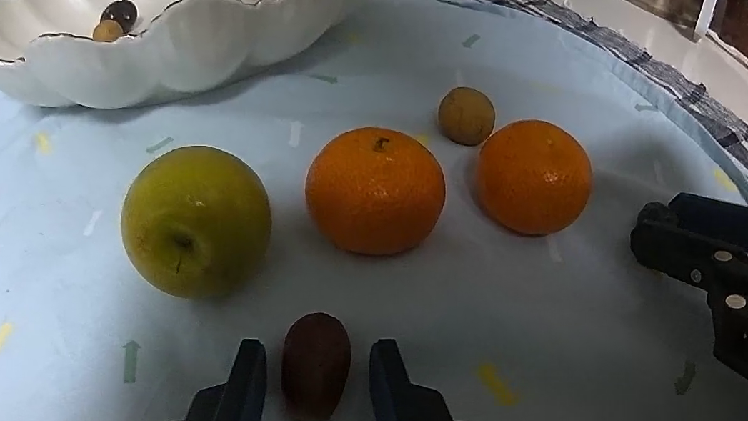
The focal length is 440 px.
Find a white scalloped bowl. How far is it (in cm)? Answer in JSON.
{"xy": [208, 55], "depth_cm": 17.2}
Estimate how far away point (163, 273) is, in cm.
12.2
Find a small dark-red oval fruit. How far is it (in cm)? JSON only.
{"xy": [314, 374], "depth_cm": 11.2}
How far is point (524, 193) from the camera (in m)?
0.14
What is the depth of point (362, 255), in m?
0.15
